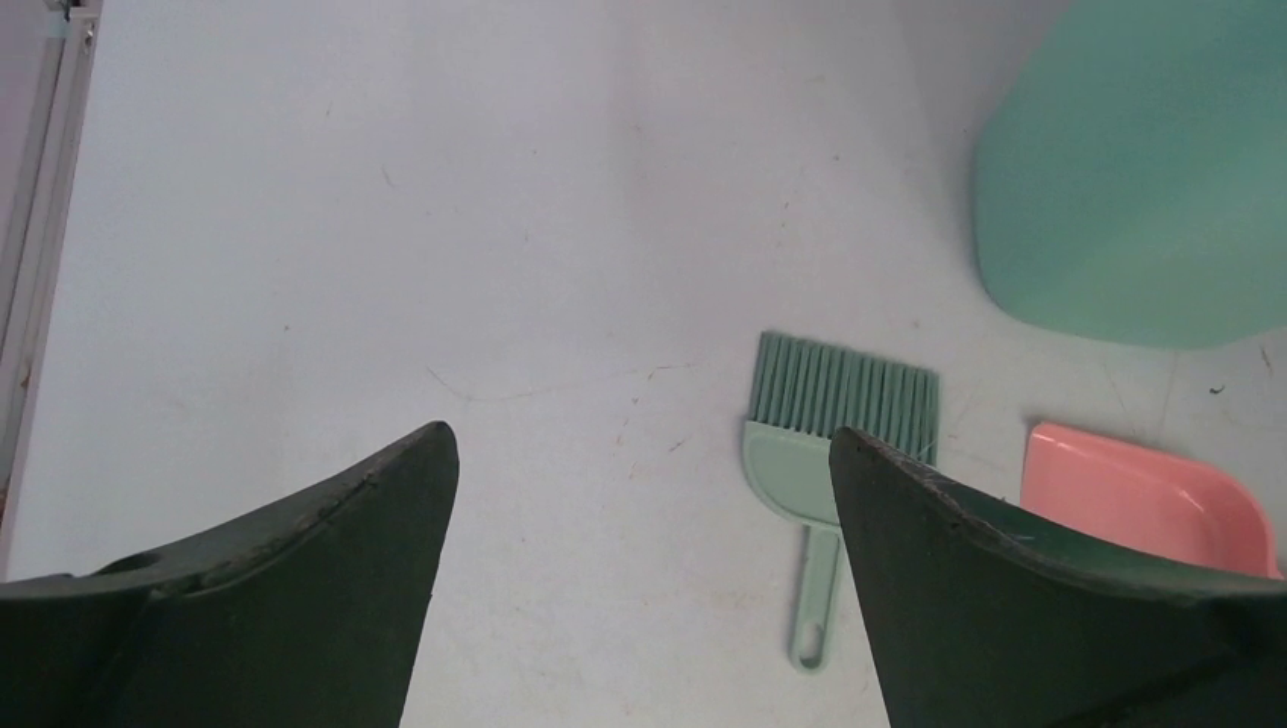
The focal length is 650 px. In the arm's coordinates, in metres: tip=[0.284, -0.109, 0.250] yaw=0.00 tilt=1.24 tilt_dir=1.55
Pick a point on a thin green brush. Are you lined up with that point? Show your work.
Thin green brush: at (829, 387)
Going straight down, the gripper lands at: (622, 542)
Offset right in the image ≈ 0.130 m
Offset up in the image ≈ 0.094 m
Image right, in the arm's axes = (cos(yaw), sin(yaw)) = (cos(0.00), sin(0.00)) = (1.000, 0.000)
Image up, in the arm's axes = (-sin(yaw), cos(yaw)) = (0.000, 1.000)
Move = offset right · image right + offset up · image up = 0.130 · (1.000, 0.000) + 0.094 · (0.000, 1.000) = (0.130, 0.094) m
Goal = tip + move = (0.284, -0.109) + (0.130, 0.094) = (0.414, -0.015) m
Length of the move = √(0.130² + 0.094²) = 0.160 m
Lined up (within 0.02 m)? 0.160 ≥ 0.02, so no
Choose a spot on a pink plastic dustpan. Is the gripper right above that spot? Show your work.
Pink plastic dustpan: at (1137, 496)
Going straight down, the gripper lands at: (622, 542)
Offset right in the image ≈ 0.318 m
Offset up in the image ≈ 0.025 m
Image right, in the arm's axes = (cos(yaw), sin(yaw)) = (cos(0.00), sin(0.00)) = (1.000, 0.000)
Image up, in the arm's axes = (-sin(yaw), cos(yaw)) = (0.000, 1.000)
Move = offset right · image right + offset up · image up = 0.318 · (1.000, 0.000) + 0.025 · (0.000, 1.000) = (0.318, 0.025) m
Goal = tip + move = (0.284, -0.109) + (0.318, 0.025) = (0.602, -0.084) m
Length of the move = √(0.318² + 0.025²) = 0.319 m
Lined up (within 0.02 m)? 0.319 ≥ 0.02, so no
